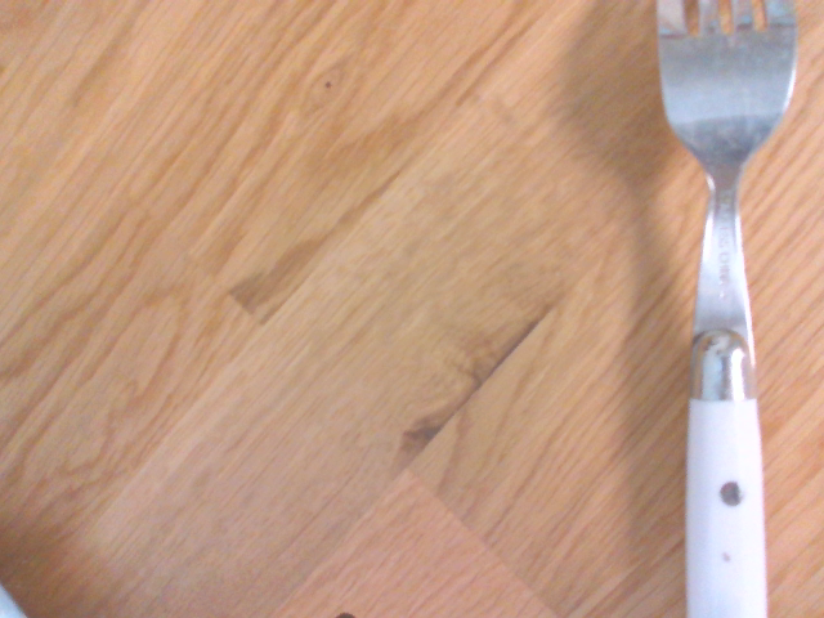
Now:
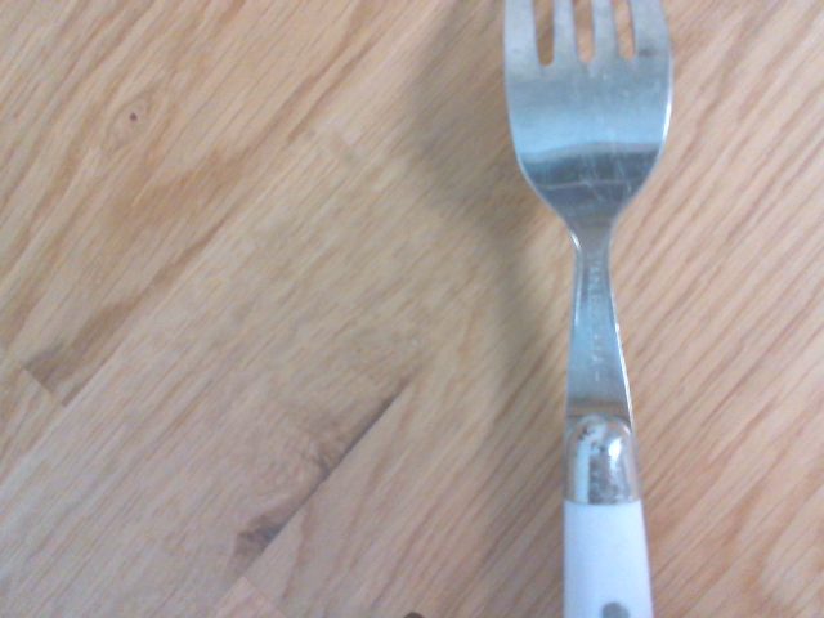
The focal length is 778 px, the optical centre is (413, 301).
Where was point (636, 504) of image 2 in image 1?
[753, 401]
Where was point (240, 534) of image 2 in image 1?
[405, 433]
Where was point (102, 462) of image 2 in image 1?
[292, 369]
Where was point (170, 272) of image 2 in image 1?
[352, 213]
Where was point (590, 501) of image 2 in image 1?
[713, 398]
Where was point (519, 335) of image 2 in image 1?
[649, 270]
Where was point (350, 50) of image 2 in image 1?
[509, 30]
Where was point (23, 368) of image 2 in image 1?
[228, 294]
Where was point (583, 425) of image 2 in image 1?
[709, 337]
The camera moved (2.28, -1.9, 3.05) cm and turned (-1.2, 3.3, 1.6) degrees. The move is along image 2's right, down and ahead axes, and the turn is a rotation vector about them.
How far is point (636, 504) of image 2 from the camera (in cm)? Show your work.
Same point in image 1: (753, 401)
Lens distortion: small
Without the rotation = (753, 401) rotated by (1.2, -3.3, -1.6) degrees = (703, 374)
Parallax in y = 374 - 504 = -130 px
Pixels from centre = 374 - 301 = 73 px
Depth = (focal length * move down - pixels from centre * move ahead) / parallax = (778 * (-1.9) - 73 * 3.05) / (-130) = (-1478.2 - 222.65) / (-130) = -1700.85 / (-130) = 13.1 cm
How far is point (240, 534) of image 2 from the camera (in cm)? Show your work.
Same point in image 1: (405, 433)
Lens distortion: small
Without the rotation = (405, 433) rotated by (1.2, -3.3, -1.6) degrees = (364, 417)
Parallax in x = 364 - 240 = 124 px
Pixels from centre = 364 - 413 = -49 px
Depth = (focal length * move right - pixels from centre * move ahead) / parallax = (778 * 2.28 - (-49) * 3.05) / 124 = (1773.84 - (-149.45)) / 124 = 1923.29 / 124 = 15.5 cm
